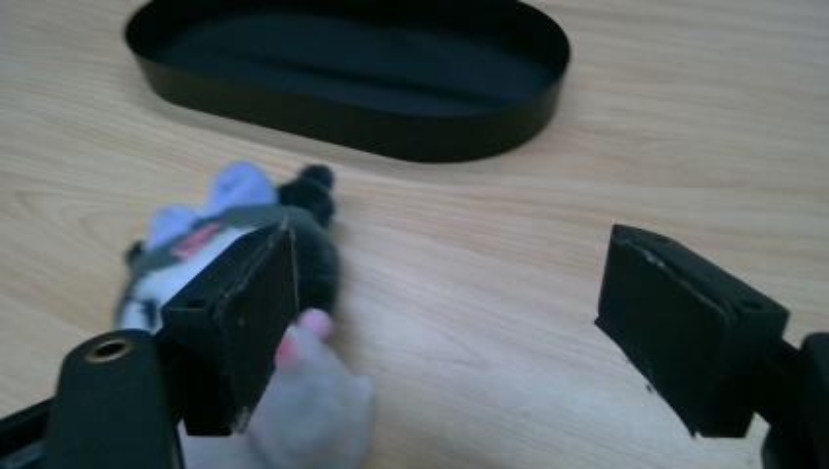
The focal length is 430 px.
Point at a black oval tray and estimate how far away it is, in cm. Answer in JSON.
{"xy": [415, 81], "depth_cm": 27.6}
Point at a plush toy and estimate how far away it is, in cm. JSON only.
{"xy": [280, 436], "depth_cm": 11.0}
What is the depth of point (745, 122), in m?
0.246
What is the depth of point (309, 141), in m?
0.243
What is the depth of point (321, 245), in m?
0.139
